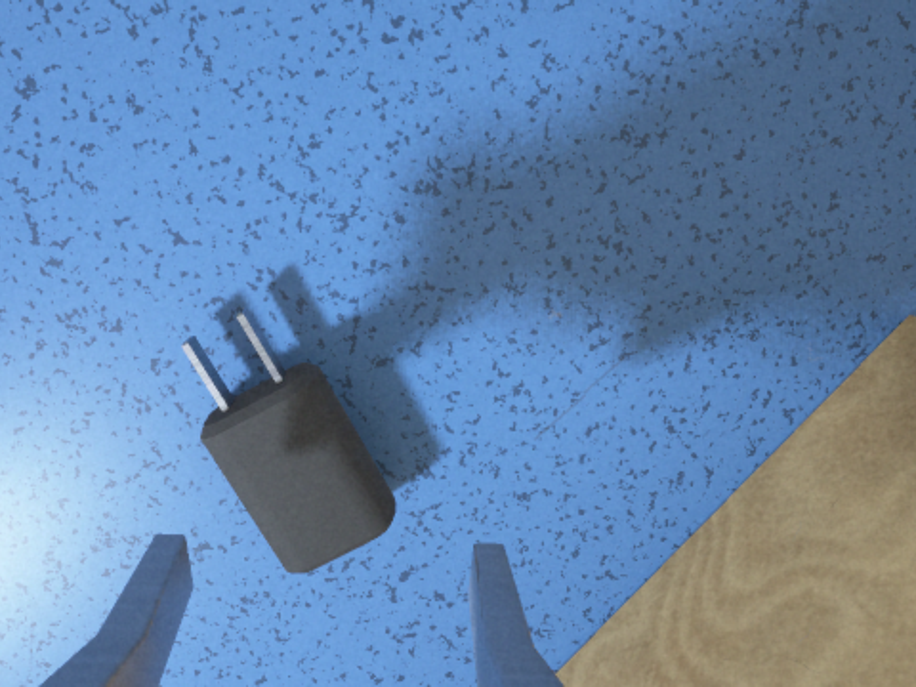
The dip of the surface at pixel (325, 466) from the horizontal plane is 4°.
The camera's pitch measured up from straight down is 16°.
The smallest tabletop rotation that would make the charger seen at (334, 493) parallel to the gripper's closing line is 61°.
